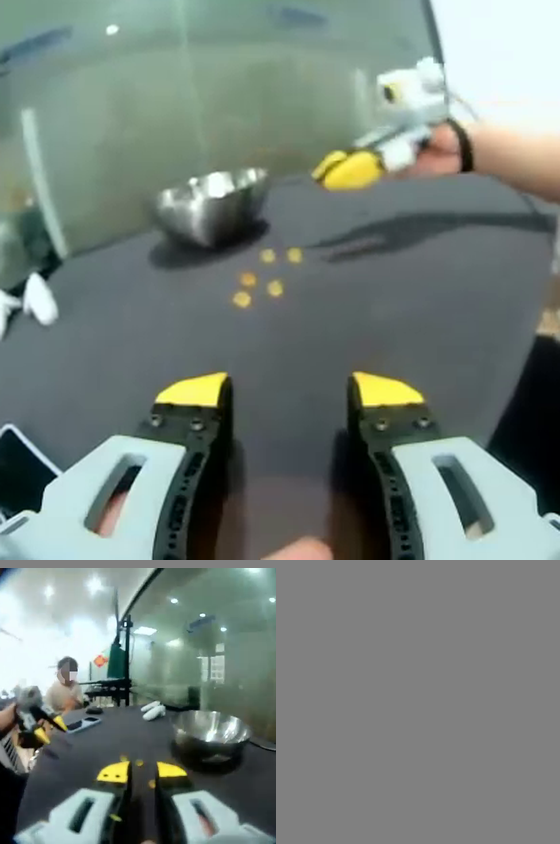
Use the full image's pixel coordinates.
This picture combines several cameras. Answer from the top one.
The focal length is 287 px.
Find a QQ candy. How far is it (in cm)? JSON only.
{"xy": [249, 278], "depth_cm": 32.4}
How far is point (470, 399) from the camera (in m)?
0.13
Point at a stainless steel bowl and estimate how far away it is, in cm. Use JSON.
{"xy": [210, 204], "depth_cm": 34.6}
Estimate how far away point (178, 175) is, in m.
0.67
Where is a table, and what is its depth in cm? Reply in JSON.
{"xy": [417, 304], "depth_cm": 23.4}
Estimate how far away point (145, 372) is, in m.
0.20
